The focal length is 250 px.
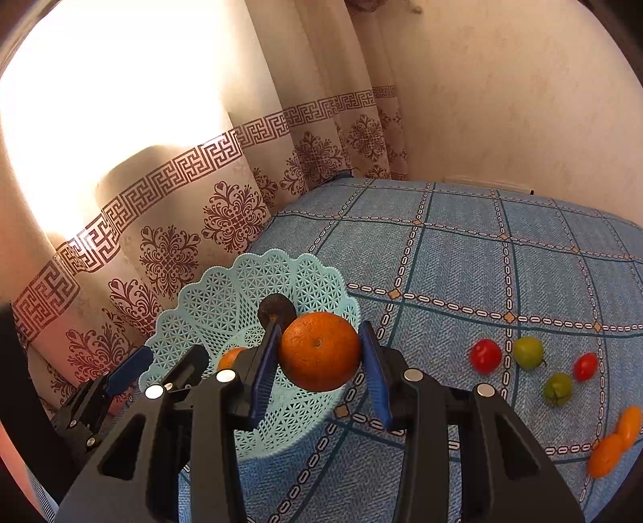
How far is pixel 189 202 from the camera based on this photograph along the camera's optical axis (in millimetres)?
363

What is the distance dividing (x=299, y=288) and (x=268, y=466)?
0.588 feet

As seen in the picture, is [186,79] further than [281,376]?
Yes

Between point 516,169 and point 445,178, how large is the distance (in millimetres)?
340

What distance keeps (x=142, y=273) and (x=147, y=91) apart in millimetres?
289

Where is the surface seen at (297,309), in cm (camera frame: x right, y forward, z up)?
(-2.3, 25.8, -4.7)

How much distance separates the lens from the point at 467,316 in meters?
0.21

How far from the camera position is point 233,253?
1.409ft

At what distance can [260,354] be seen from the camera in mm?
88

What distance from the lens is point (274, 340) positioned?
0.10 m

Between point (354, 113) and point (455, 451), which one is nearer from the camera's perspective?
point (455, 451)

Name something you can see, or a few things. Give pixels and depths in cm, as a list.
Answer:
- patterned curtain [168, 250]: 36.9 cm
- table [461, 250]: 27.0 cm
- light blue lattice basket [209, 297]: 27.1 cm

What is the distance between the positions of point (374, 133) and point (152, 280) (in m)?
0.66

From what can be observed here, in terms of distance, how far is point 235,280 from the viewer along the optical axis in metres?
0.28

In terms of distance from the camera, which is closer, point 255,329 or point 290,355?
point 290,355

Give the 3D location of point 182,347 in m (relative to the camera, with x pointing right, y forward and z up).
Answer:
(-0.151, 0.234, -0.091)

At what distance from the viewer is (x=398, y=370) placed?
0.259 ft

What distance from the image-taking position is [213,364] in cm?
23.9
